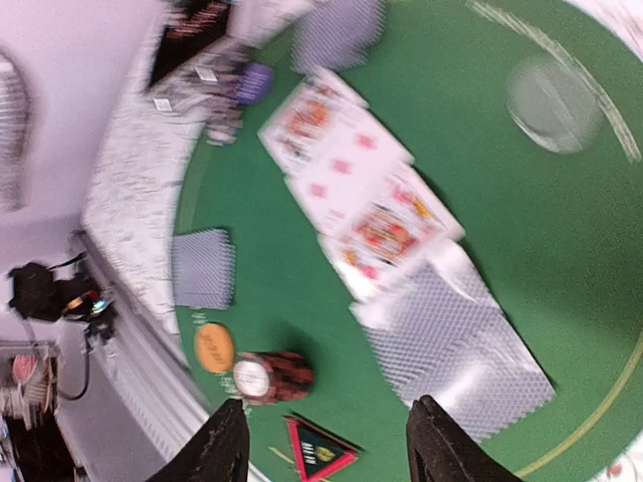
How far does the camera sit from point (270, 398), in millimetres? 219 millimetres
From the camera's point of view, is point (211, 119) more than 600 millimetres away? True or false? false
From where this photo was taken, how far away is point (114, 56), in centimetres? 54.4 centimetres
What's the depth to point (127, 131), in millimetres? 496 millimetres
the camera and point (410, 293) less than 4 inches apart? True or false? false
